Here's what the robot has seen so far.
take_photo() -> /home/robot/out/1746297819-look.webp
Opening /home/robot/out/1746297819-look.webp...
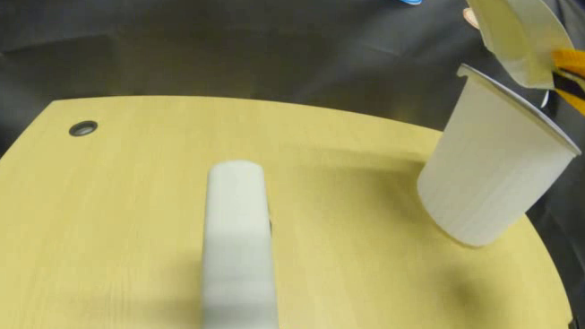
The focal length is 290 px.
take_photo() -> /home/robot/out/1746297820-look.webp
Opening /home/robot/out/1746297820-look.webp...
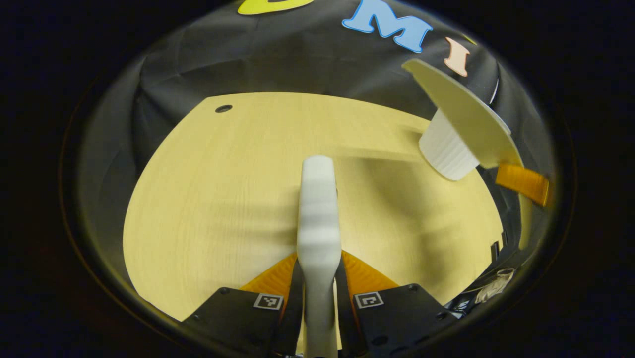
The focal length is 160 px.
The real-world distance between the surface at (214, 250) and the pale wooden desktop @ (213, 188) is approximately 4.6 inches.
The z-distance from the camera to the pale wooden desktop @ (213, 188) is 9.0 inches.
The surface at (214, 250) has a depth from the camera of 6.6 inches.
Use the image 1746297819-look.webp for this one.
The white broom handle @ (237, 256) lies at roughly 4.8 inches from the camera.
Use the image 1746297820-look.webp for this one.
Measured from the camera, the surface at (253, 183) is 9.8 inches away.
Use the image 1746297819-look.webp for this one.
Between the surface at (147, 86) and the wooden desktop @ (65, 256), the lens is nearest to the wooden desktop @ (65, 256).
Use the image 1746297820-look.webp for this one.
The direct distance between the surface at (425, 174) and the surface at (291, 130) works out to 13.7 inches.
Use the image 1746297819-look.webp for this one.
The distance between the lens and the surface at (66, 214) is 10.8 inches.
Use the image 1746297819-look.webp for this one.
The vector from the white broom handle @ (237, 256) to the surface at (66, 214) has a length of 11.8 inches.
